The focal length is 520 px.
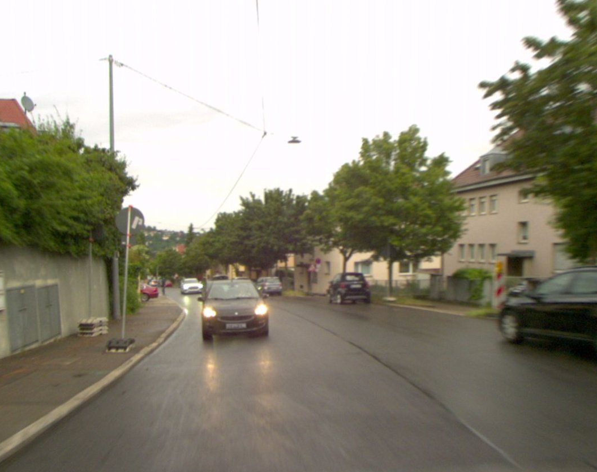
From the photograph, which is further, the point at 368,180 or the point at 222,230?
the point at 222,230

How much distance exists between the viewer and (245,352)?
10.6m

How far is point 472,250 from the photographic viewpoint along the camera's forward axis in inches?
1355

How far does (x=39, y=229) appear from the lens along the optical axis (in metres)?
9.99

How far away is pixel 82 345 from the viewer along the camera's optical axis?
1190cm

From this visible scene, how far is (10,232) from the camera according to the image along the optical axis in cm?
921

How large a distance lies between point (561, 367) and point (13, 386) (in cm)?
857

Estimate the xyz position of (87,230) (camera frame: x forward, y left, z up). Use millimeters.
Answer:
(12861, 5332, 103)

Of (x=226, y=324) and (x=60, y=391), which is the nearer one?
(x=60, y=391)

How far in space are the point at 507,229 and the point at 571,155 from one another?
20323mm

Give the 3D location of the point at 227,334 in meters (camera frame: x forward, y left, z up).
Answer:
(12.02, 1.72, -2.37)

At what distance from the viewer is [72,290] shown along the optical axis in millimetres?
13268

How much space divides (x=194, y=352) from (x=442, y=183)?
56.8ft

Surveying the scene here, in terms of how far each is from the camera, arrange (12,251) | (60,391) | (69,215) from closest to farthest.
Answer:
(60,391) < (12,251) < (69,215)

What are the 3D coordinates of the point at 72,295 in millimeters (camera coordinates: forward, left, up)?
(13168, 5946, -1582)

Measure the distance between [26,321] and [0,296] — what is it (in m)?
1.26

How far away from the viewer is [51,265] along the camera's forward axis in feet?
38.8

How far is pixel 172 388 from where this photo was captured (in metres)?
7.51

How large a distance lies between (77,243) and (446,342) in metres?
9.24

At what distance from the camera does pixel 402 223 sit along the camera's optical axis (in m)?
25.5

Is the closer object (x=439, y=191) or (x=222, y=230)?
(x=439, y=191)

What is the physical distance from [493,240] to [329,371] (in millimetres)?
26114

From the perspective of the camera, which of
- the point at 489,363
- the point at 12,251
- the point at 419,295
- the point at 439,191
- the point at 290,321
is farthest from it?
the point at 419,295
